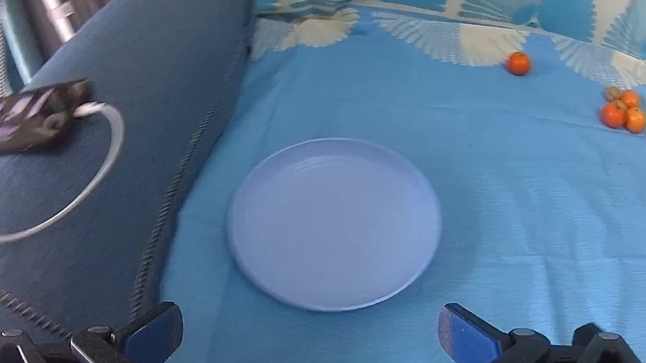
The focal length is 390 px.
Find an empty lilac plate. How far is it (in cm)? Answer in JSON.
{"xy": [335, 223], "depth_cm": 38.7}
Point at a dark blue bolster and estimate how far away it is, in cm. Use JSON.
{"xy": [157, 87], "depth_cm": 36.1}
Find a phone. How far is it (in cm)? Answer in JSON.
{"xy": [20, 118], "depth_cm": 27.0}
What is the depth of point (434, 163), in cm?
43.7
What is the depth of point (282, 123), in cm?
47.6
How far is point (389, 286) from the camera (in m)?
0.341
